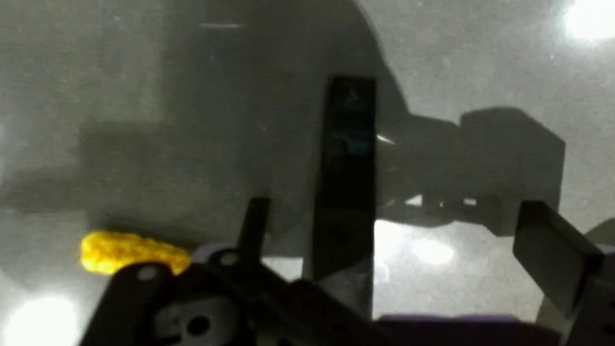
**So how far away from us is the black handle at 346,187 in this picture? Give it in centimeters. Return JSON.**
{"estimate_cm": 15.5}

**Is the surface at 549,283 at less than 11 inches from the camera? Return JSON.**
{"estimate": true}

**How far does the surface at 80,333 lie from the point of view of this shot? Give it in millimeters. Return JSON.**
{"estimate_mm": 164}

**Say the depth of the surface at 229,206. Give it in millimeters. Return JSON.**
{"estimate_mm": 158}

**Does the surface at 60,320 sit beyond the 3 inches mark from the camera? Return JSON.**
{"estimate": true}

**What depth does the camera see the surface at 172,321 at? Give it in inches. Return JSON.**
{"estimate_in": 4.2}

